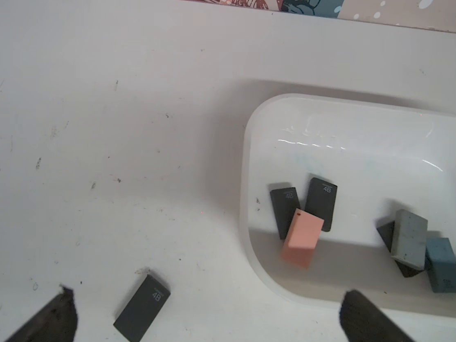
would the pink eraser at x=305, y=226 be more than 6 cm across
no

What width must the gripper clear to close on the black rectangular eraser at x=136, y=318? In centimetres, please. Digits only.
2.5

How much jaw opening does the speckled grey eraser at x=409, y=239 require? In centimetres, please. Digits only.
3.0

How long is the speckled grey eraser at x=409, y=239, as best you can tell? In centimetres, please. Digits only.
4.6

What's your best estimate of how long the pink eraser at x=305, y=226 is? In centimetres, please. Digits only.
4.3

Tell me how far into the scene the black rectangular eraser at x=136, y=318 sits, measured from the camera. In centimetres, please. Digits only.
22.6

